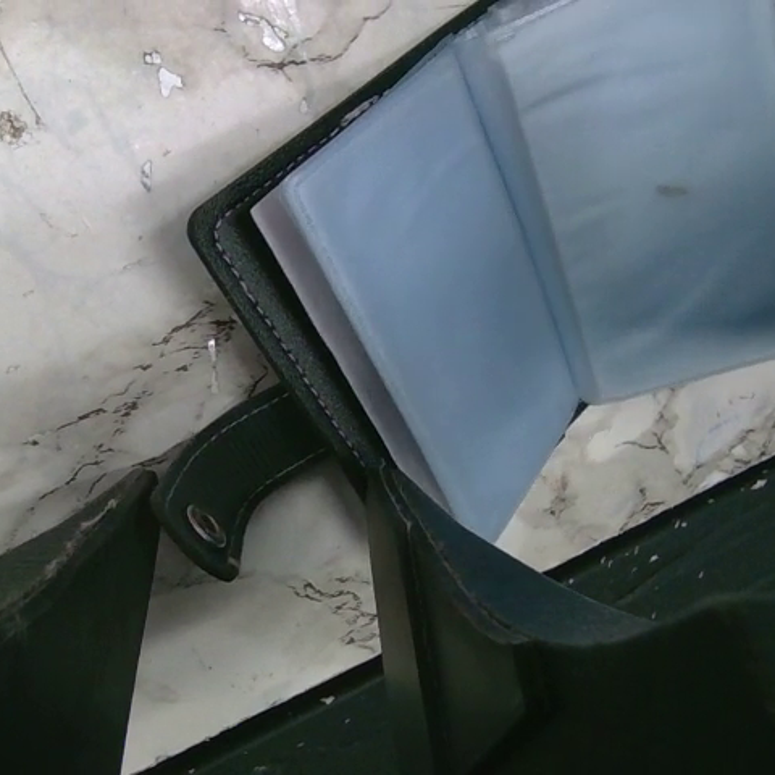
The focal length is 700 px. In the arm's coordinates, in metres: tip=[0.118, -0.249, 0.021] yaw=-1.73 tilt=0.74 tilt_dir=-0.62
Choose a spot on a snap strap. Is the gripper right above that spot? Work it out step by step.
Snap strap: at (233, 485)
Where the gripper would land: (260, 478)
Offset right in the picture ~ -0.007 m
Offset up in the picture ~ 0.001 m
Picture right, in the arm's axes = (cos(yaw), sin(yaw)) = (cos(-1.73), sin(-1.73)) = (-0.159, -0.987)
Picture up, in the arm's axes = (-sin(yaw), cos(yaw)) = (0.987, -0.159)
Move = offset right * picture right + offset up * picture up = -0.007 * (-0.159, -0.987) + 0.001 * (0.987, -0.159) = (0.002, 0.007) m
New position = tip + move = (0.118, -0.249) + (0.002, 0.007) = (0.120, -0.242) m
Distance to move = sqrt(0.002**2 + 0.007**2) = 0.007 m
Lined up (within 0.02 m)? 0.007 < 0.02, so yes
